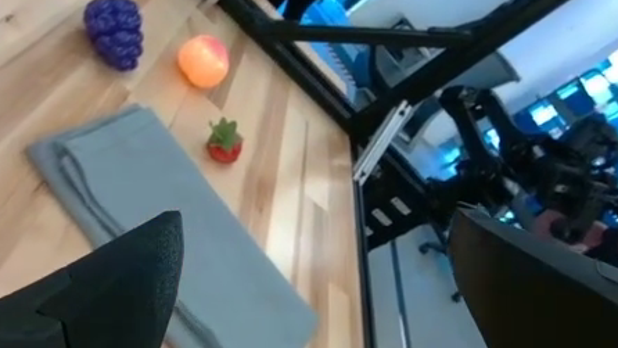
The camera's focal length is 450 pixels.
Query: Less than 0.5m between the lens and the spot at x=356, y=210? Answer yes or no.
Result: no
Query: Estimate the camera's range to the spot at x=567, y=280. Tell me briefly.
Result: It's 0.072m away.
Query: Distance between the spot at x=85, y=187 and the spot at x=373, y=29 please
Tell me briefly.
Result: Roughly 0.496m in a straight line.
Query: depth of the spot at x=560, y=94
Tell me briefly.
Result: Close to 4.188m.
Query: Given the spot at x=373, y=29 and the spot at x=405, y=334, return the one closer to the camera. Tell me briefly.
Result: The nearer one is the spot at x=373, y=29.
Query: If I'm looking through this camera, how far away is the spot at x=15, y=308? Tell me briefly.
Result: Roughly 0.059m.
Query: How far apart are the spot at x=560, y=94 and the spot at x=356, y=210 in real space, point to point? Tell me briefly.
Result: About 4.259m.
